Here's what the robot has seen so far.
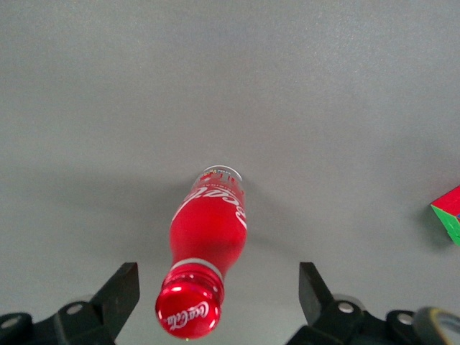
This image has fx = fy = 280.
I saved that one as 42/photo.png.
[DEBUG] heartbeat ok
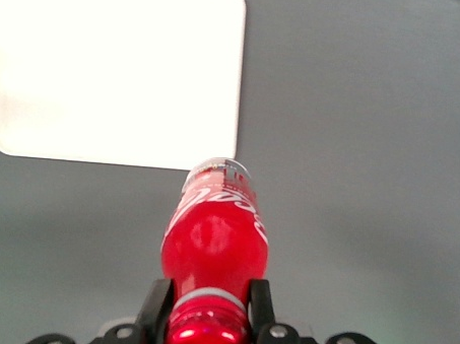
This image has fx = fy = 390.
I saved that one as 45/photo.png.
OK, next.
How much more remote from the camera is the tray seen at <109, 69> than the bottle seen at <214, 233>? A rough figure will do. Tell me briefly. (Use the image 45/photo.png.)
16 inches, approximately.
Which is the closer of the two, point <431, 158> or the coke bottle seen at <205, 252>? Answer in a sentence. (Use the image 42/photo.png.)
The closer one is the coke bottle seen at <205, 252>.
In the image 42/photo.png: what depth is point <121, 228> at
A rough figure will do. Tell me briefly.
About 12 inches.
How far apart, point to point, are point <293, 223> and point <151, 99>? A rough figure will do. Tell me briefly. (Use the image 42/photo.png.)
About 8 inches, straight-line.
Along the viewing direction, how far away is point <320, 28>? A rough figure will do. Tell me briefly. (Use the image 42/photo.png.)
Close to 10 inches.
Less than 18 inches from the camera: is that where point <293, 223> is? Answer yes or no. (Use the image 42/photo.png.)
yes
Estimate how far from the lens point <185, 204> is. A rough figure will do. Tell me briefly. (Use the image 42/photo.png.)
Somewhere near 7 inches.
